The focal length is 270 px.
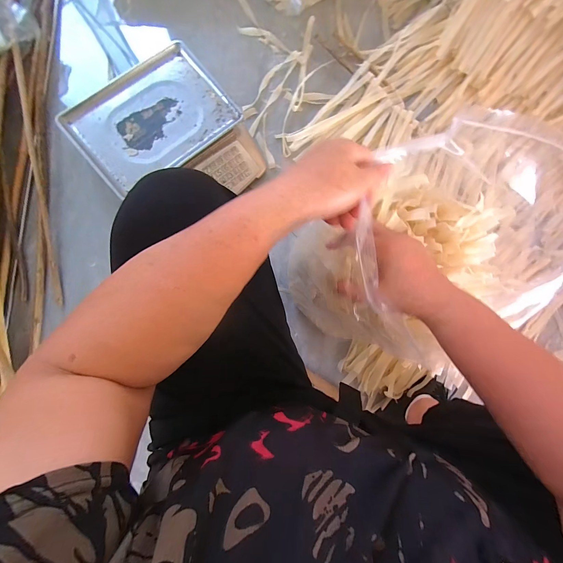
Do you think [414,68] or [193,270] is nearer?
[193,270]

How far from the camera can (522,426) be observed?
23.2cm

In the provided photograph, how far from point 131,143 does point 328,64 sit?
0.592m

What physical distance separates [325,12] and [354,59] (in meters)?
0.177

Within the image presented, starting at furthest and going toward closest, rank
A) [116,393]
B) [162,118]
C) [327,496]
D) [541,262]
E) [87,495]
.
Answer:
[541,262] > [162,118] > [116,393] > [327,496] > [87,495]

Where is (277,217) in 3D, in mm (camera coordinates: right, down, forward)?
(-3, -48, 202)

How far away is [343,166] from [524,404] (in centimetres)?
24.9

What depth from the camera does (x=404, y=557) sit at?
0.154m

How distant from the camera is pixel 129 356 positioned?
19.3 centimetres

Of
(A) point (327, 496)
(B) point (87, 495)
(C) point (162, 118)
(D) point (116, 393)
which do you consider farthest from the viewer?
(C) point (162, 118)

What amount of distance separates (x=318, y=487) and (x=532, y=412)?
7.76 inches

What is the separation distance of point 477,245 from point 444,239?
54 millimetres

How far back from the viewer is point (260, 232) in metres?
0.201

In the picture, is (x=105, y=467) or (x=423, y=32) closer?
(x=105, y=467)

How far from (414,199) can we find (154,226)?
38.0cm

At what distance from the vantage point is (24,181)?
0.643 meters

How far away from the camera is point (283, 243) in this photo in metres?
0.689

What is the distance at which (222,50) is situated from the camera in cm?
75.0

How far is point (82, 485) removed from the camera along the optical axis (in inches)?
5.21

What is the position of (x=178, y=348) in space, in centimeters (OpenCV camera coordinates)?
(-8.0, 5.2, 20.9)

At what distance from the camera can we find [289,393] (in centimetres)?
35.6

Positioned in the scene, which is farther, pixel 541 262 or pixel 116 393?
pixel 541 262

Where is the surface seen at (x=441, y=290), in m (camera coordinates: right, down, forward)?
(0.158, 0.009, 0.267)
